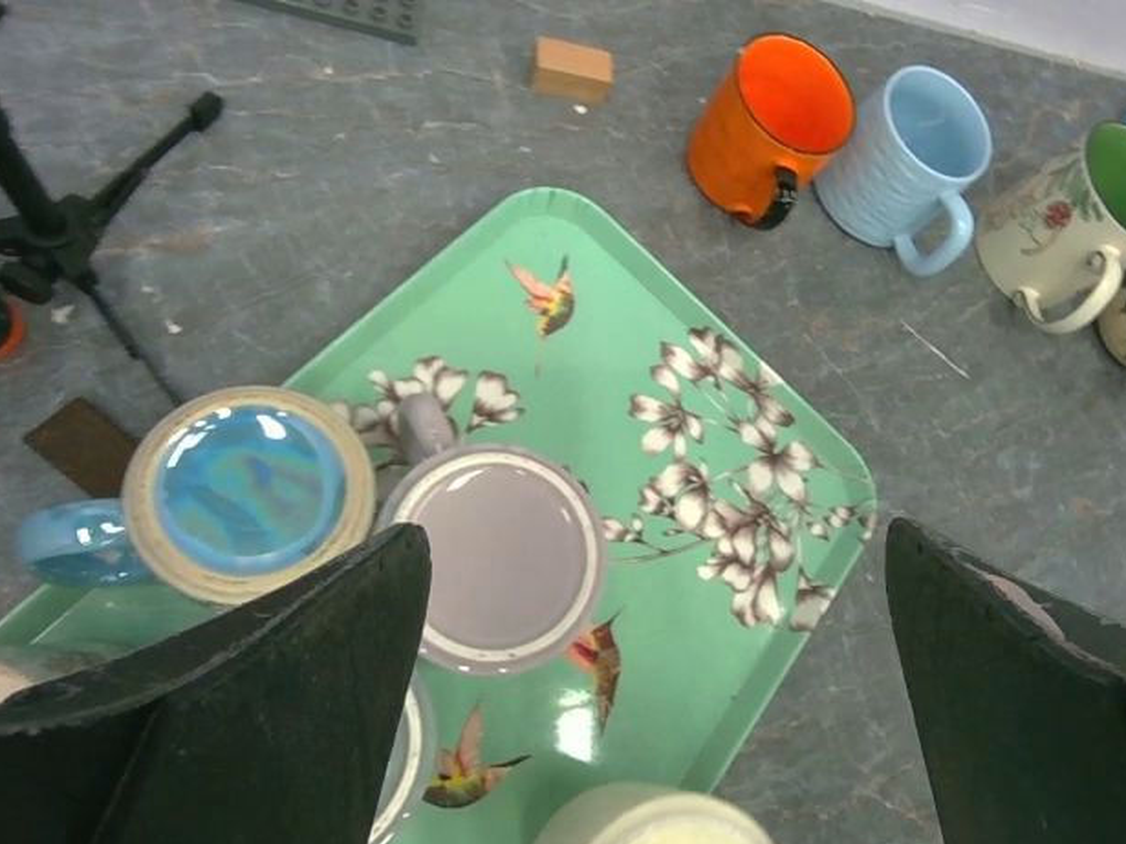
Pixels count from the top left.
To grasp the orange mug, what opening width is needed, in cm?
8.4 centimeters
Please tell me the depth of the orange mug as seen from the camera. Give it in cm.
51.2 centimeters
